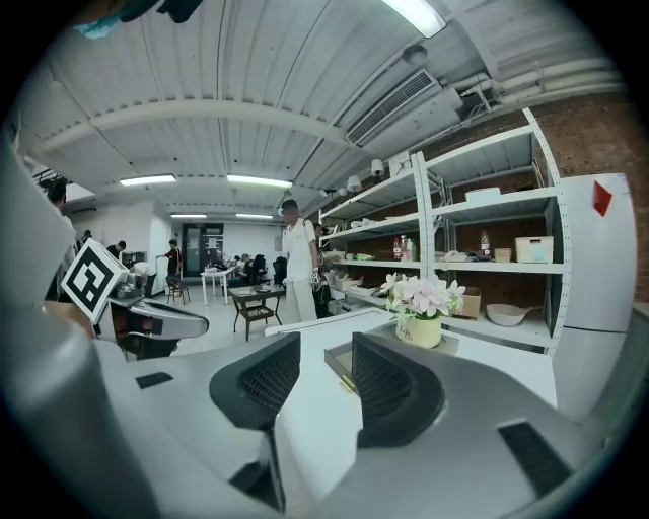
Question: Okay, the point at x=391, y=153 versus the box @ x=345, y=358: which one's closer to the camera? Reply in plain English.
Answer: The box @ x=345, y=358, I think.

Question: Determine whether the flowers is positioned at a distance of less than 0.43 m from the camera. (yes/no)
Answer: Yes

